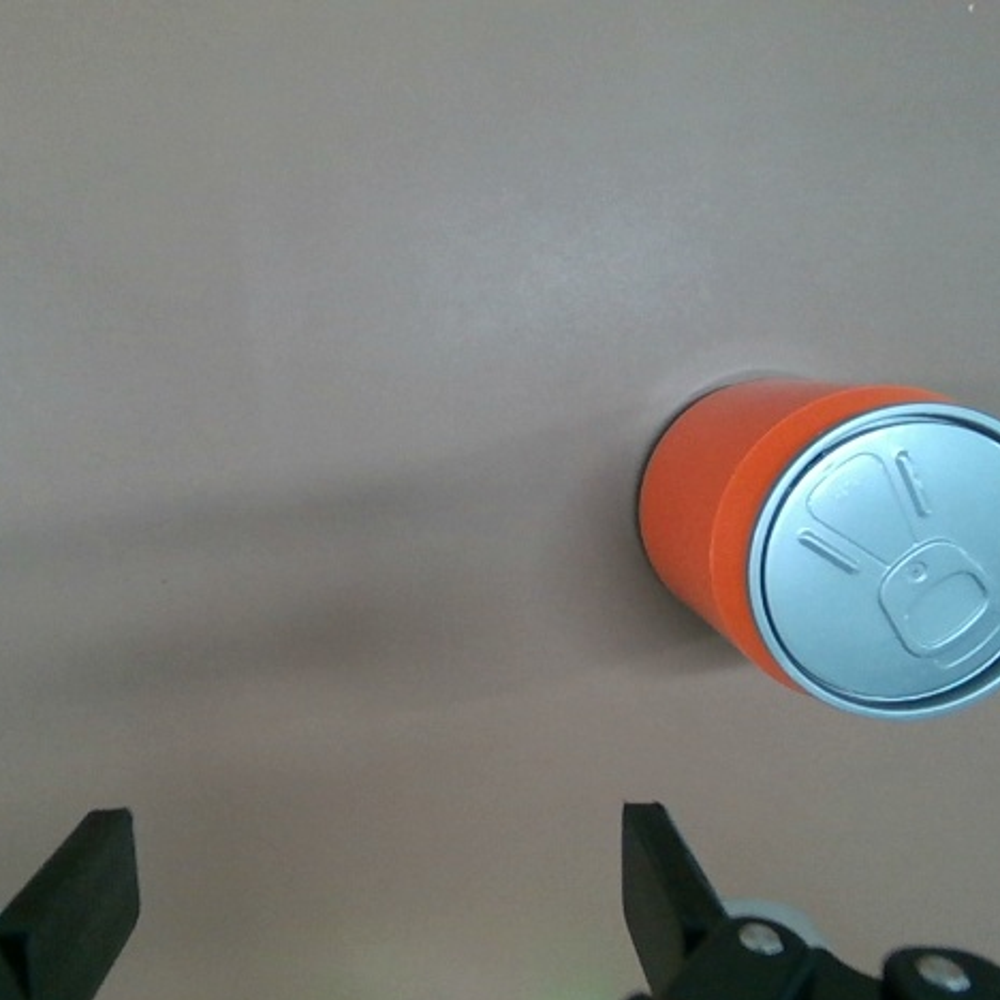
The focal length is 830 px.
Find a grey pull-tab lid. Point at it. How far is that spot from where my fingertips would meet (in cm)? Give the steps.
Where the fingertips would meet: pixel (380, 817), depth ≈ 16.4 cm
Grey pull-tab lid: pixel (911, 567), depth ≈ 41.8 cm
Ahead = object depth − fingertip depth = 41.8 − 16.4 = 25.4 cm
Right of the fingertips ≈ 25.3 cm
Down from the fingertips ≈ -3.4 cm
Distance = √(ahead² + right² + down²) = √(25.4² + 25.3² + (-3.4)²) = 36.0 cm
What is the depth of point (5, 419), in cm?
61.5
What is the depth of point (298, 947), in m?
0.699
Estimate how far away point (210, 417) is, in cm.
61.3
